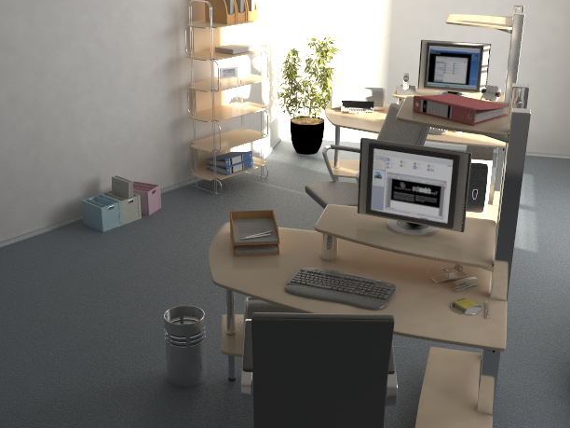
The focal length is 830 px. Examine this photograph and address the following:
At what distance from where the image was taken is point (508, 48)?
25.4 ft

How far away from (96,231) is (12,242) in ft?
1.99

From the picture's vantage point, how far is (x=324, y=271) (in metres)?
3.81

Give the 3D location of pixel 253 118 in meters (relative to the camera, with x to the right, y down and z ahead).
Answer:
(-0.29, -0.88, 7.65)

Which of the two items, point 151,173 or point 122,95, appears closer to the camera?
point 122,95

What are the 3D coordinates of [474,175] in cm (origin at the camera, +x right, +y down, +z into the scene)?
(138, -28, 606)

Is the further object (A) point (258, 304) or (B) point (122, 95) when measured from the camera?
(B) point (122, 95)

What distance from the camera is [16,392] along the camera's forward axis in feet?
13.8

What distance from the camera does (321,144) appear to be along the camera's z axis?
8.29 metres

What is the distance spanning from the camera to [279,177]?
7356 millimetres

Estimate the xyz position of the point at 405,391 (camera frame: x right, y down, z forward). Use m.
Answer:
(0.62, 0.91, 4.24)

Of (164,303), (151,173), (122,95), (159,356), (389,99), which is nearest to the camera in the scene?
(159,356)

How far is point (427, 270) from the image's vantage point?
388 cm

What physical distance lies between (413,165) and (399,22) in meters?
4.43

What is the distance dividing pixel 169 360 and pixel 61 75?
2669mm

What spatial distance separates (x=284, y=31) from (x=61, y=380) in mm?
4876

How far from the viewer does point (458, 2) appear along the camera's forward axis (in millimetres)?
7700

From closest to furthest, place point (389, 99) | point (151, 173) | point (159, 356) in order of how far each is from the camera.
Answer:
1. point (159, 356)
2. point (151, 173)
3. point (389, 99)

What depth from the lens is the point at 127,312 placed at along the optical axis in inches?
197

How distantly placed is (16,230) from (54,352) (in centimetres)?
170

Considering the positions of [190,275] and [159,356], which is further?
[190,275]

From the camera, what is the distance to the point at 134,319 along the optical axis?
492cm

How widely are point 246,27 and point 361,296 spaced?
13.9ft
